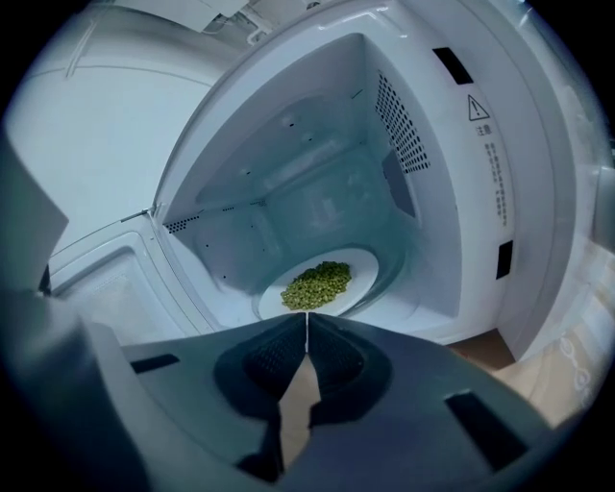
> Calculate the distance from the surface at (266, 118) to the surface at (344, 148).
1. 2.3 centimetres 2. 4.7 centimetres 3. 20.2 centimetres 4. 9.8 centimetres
3
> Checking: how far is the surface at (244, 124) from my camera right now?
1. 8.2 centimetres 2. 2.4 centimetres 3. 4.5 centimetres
1
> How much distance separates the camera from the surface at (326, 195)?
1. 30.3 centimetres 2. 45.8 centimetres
1
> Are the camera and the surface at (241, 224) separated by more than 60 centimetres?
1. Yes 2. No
2
